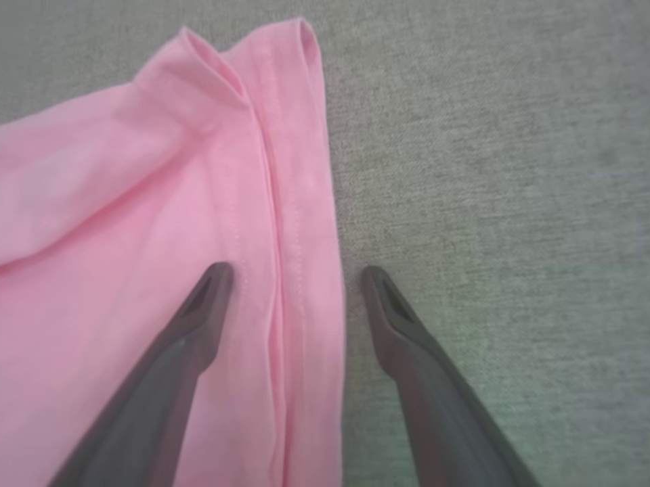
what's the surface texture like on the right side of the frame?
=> It has a fine, woven-looking grey texture.
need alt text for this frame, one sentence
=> A robot gripper reaches over the stitched edge of a folded pink fabric item on a grey surface.
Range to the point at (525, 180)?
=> About 100 millimetres.
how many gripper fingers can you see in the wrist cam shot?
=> Two gripper fingers are visible.
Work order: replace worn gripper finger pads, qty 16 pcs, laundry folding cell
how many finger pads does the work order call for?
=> 16 pcs
